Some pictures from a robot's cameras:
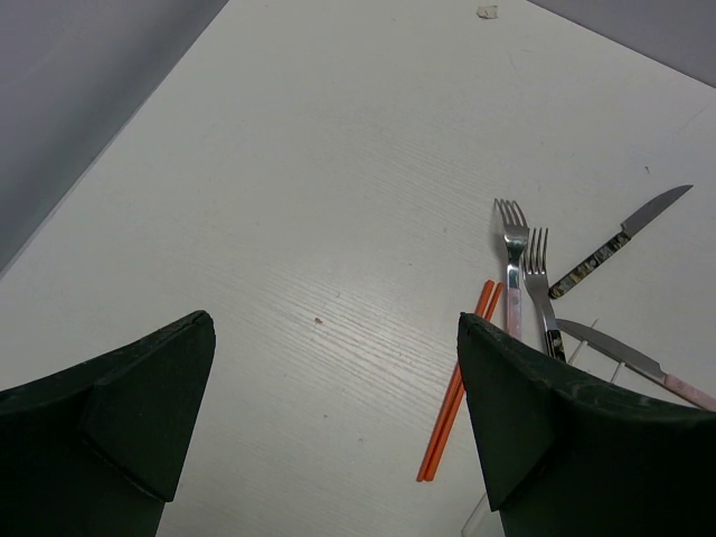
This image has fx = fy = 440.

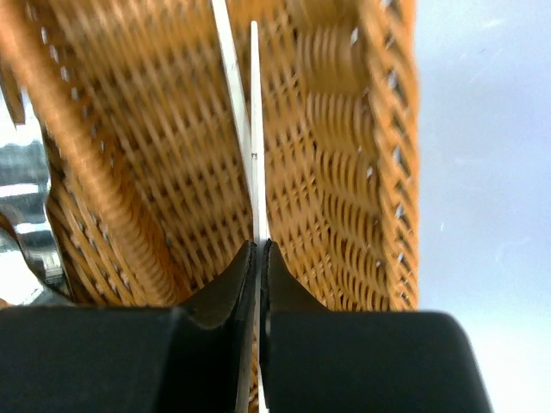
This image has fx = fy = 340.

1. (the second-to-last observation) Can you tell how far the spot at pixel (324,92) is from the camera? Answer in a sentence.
The spot at pixel (324,92) sits 46.2 cm from the camera.
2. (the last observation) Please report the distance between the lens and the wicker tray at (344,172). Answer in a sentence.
The wicker tray at (344,172) sits 15.0 cm from the camera.
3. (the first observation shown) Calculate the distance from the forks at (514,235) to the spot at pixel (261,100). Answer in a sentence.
A string stretched from the forks at (514,235) to the spot at pixel (261,100) would measure 28.8 cm.
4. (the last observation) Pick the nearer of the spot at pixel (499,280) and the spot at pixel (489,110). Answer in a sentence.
When the spot at pixel (499,280) and the spot at pixel (489,110) are compared by distance to the camera, the closer is the spot at pixel (489,110).
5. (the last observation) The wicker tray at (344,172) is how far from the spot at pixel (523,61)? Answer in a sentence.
The segment joining the spot at pixel (523,61) and the wicker tray at (344,172) has a length of 8.9 cm.
